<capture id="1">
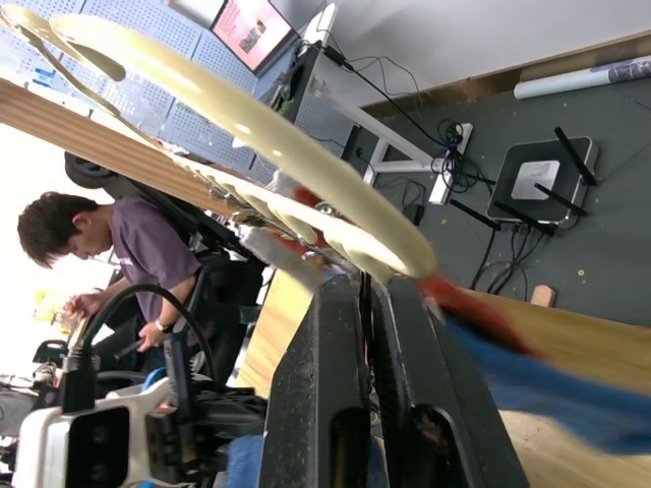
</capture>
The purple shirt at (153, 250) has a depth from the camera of forty-five inches.
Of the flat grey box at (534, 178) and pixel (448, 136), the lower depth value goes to the flat grey box at (534, 178).
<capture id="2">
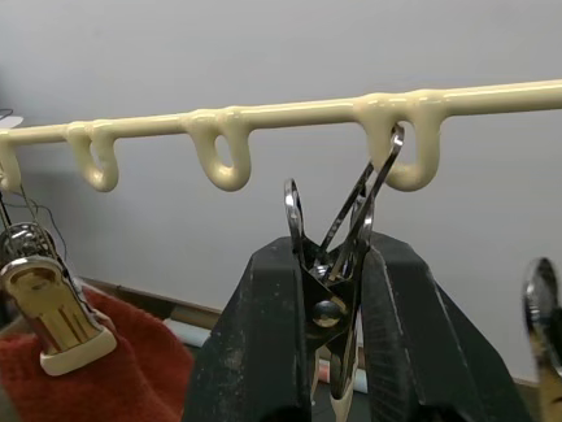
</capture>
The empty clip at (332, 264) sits four inches from the camera.
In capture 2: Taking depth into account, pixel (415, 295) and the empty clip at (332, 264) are one inch apart.
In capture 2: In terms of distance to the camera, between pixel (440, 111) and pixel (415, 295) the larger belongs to pixel (440, 111).
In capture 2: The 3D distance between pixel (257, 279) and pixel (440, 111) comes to two inches.
